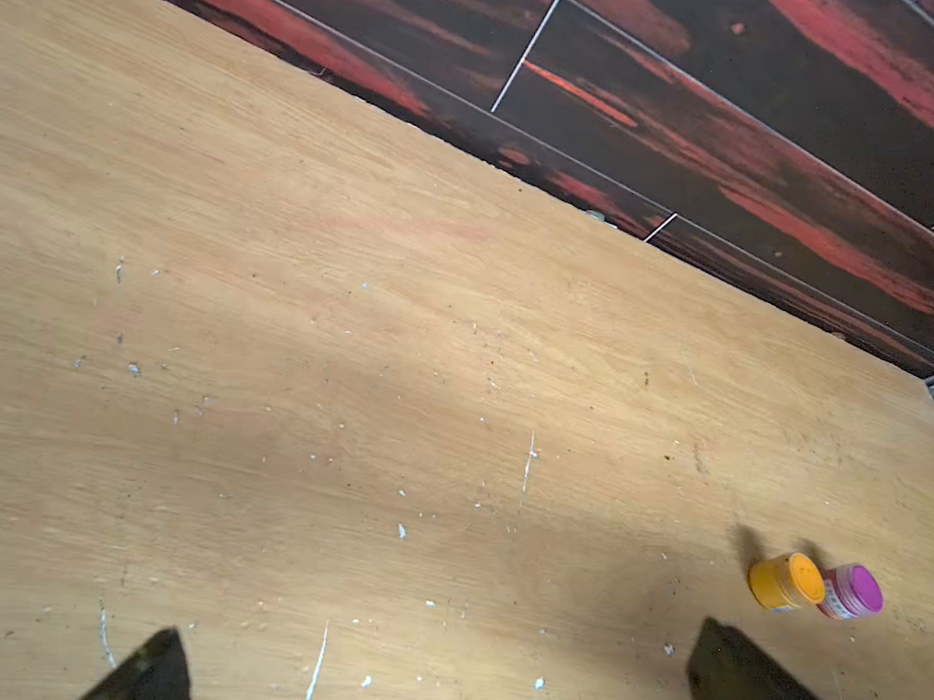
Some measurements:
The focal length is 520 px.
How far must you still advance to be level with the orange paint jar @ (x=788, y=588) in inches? The approach depth from the fingertips to the orange paint jar @ (x=788, y=588) is about 7.6 inches.
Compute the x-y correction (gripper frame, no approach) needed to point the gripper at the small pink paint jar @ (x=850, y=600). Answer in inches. The in-plane displacement from the gripper axis to the small pink paint jar @ (x=850, y=600) amounts to 12.1 inches to the right and 9.4 inches down.
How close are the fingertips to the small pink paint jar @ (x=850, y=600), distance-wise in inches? Right now, the small pink paint jar @ (x=850, y=600) is 17.3 inches from the gripper tips.
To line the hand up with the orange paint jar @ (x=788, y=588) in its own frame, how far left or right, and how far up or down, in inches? To center the orange paint jar @ (x=788, y=588) on the tool axis, the gripper moves 9.6 inches to the right and 8.3 inches down.
